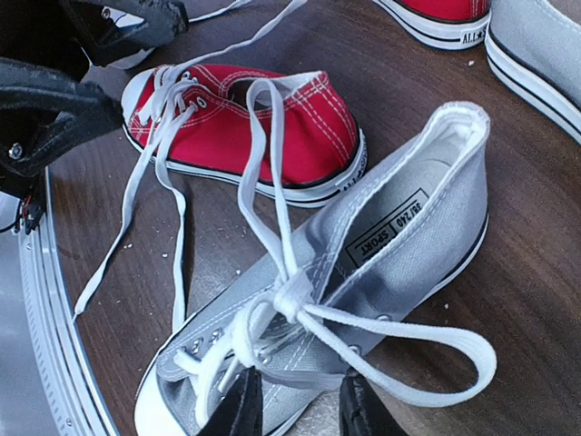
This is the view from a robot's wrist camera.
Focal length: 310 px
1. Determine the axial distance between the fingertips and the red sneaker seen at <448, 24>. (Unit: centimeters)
12.9
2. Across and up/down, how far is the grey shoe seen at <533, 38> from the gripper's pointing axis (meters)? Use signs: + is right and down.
(+0.126, -0.129)
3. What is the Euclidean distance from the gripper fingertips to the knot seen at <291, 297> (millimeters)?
30
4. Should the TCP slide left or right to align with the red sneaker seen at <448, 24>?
right
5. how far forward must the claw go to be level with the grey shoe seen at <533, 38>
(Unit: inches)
3.1
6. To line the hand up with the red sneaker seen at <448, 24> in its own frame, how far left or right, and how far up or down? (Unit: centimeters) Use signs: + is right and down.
(+9.7, -13.7)
